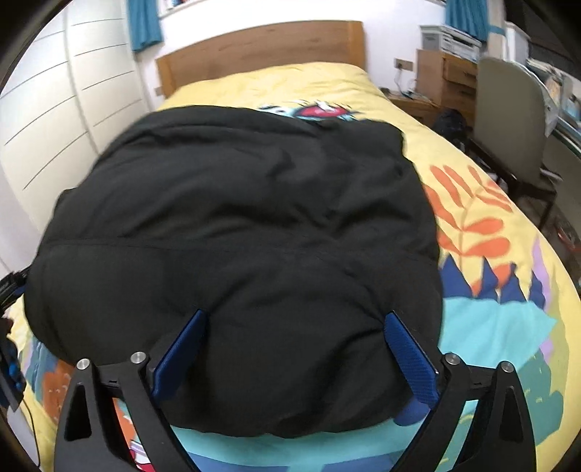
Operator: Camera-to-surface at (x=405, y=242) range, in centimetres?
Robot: 13.3 cm
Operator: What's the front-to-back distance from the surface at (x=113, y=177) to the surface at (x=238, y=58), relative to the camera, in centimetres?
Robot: 98.6 cm
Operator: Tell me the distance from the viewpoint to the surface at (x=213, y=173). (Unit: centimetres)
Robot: 12.6 cm
